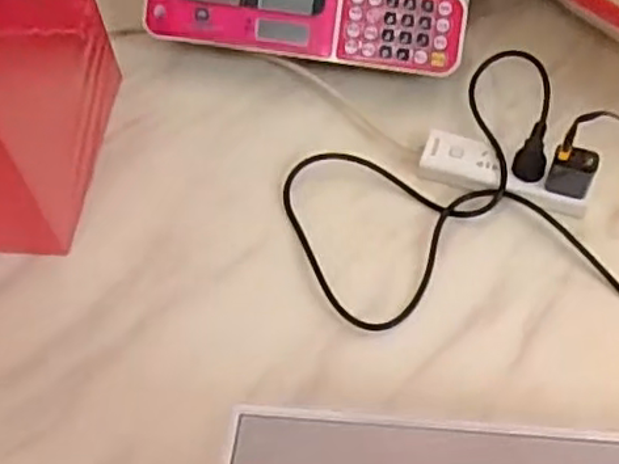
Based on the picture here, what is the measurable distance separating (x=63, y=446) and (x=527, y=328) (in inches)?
16.49

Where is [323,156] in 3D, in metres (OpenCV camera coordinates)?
(0.016, -0.079, 0.842)

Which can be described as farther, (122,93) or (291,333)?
(122,93)

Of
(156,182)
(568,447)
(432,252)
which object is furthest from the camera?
(156,182)

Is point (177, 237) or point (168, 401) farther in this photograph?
point (177, 237)

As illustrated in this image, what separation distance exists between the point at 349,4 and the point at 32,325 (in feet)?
1.488

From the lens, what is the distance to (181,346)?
741mm

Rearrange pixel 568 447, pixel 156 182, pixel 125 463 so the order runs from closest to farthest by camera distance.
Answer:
pixel 568 447 < pixel 125 463 < pixel 156 182

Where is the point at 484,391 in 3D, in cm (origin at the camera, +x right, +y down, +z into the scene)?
(15.8, 14.4, 70.1)

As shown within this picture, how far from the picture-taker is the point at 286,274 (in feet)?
2.516

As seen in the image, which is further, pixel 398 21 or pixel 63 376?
pixel 398 21

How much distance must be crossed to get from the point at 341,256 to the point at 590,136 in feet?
0.937

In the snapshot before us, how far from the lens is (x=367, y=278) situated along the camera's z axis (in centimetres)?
75.2

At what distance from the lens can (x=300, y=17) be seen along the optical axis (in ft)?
2.885

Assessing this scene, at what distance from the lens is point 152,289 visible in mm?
780

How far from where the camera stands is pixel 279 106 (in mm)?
885

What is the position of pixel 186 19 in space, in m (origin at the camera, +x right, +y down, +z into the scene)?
(-0.130, -0.231, 0.899)

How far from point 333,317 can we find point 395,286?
66 millimetres

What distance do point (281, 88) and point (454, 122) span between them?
0.195 meters

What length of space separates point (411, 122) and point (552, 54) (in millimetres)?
215

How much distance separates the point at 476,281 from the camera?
74.5 cm

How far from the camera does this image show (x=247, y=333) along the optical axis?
739mm

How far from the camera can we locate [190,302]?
2.521 ft
